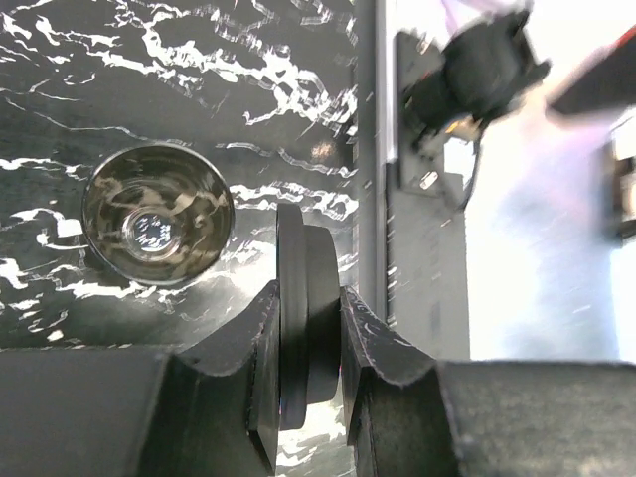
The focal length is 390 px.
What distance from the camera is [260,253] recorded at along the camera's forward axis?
1.178ft

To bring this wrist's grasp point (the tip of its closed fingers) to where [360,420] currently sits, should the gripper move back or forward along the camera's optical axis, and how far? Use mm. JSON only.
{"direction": "back", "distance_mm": 77}

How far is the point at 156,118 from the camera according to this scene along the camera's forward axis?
1.084ft

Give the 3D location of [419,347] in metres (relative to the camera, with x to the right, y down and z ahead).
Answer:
(0.110, 0.116, 0.425)

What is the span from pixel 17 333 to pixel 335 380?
0.261 metres

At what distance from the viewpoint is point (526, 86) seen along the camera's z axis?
331mm

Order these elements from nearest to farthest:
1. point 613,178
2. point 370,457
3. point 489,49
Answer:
point 370,457 → point 489,49 → point 613,178

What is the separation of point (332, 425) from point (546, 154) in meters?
0.498

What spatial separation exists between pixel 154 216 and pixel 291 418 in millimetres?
247

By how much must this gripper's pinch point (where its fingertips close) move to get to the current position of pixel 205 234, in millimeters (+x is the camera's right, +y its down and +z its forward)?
(-98, -26, 188)

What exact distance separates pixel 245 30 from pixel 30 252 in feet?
0.903

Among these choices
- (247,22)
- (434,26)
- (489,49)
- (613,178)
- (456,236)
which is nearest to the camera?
(489,49)

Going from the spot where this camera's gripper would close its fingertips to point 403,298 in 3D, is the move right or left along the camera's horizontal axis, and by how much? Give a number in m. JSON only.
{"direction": "right", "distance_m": 0.094}

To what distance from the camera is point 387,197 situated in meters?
0.434

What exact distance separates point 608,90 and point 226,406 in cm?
18.3

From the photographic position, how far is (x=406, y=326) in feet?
1.379

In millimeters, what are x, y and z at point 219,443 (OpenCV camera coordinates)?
(-13, 27, 51)

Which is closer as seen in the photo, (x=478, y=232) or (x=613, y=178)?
(x=478, y=232)

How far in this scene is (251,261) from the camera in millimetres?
354

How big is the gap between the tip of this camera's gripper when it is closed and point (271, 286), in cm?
2.1

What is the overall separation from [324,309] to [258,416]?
6.7 centimetres

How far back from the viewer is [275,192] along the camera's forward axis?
0.373 meters

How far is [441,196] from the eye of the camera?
1.515 feet

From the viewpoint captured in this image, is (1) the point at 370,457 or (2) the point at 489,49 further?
(2) the point at 489,49

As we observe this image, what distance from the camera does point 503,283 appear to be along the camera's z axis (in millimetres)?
500

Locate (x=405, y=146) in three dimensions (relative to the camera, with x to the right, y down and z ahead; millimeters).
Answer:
(99, -109, 443)

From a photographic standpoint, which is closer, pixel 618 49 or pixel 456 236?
pixel 618 49
